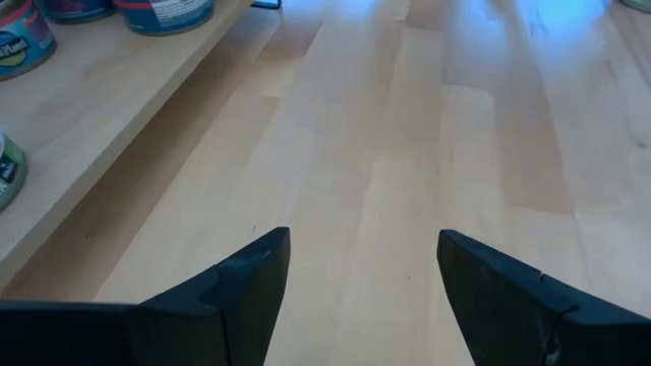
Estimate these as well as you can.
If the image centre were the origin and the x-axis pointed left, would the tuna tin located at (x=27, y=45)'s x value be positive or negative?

Positive.

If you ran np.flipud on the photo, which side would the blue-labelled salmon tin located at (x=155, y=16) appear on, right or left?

Left.

